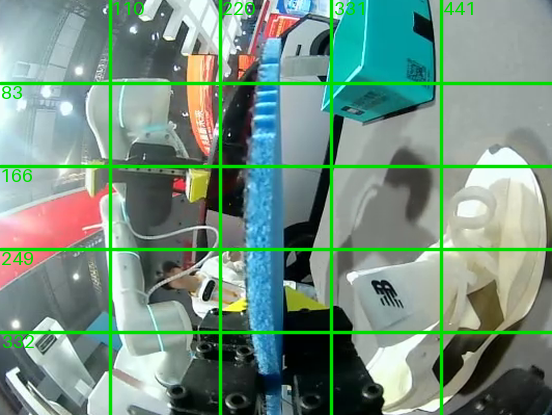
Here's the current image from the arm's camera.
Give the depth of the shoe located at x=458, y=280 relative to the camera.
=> 0.11m.
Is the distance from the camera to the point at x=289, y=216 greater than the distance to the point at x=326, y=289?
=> Yes.
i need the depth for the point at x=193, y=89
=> 4.37m.
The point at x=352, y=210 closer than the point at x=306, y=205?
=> Yes.
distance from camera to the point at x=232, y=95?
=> 2.34m.
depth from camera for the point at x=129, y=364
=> 0.45m.
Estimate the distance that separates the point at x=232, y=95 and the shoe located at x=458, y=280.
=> 2.71m.
